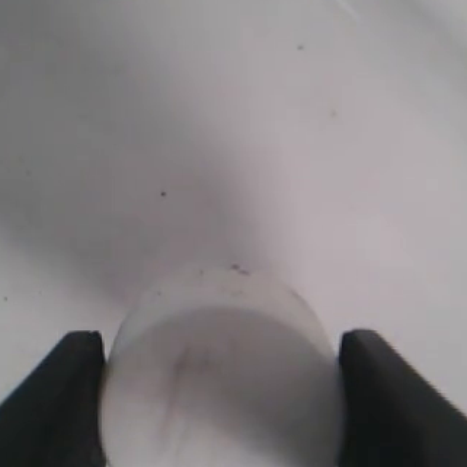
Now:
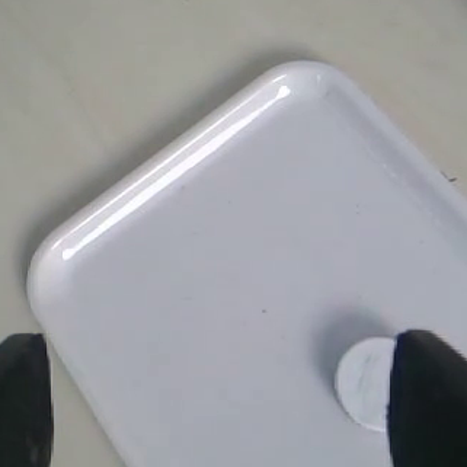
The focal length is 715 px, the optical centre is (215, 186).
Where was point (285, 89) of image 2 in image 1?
out of view
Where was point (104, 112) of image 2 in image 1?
out of view
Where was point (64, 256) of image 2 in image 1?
out of view
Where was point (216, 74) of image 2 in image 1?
out of view
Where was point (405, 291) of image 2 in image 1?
[238, 175]
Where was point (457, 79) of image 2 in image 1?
out of view
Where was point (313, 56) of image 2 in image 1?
out of view
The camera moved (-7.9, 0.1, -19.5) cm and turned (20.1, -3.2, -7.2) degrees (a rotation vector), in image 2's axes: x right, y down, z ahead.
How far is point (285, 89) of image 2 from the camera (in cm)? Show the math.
Match in image 1: out of view, so can't triangulate
Depth ≈ 38.0 cm
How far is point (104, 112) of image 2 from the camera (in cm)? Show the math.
Match in image 1: out of view, so can't triangulate
Depth ≈ 39.7 cm
